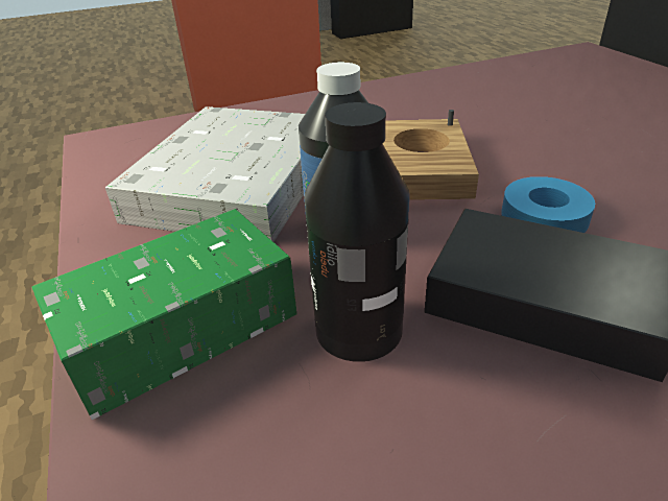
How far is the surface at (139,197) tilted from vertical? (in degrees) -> 0
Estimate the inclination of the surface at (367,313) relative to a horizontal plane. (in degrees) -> 90
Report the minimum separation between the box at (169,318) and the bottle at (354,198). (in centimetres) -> 1.6
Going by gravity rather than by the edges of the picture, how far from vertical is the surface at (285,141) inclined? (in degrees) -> 90
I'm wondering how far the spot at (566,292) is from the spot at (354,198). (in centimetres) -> 15.1
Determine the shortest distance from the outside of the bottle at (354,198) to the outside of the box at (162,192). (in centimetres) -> 8.9
